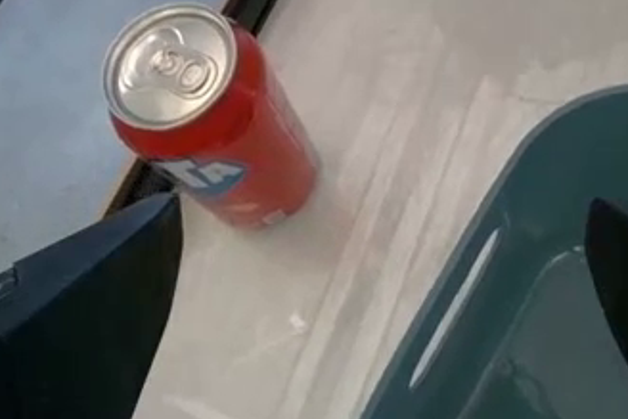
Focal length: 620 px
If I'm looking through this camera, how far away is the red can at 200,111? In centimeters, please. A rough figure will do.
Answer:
23
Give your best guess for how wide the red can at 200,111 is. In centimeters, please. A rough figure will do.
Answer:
6
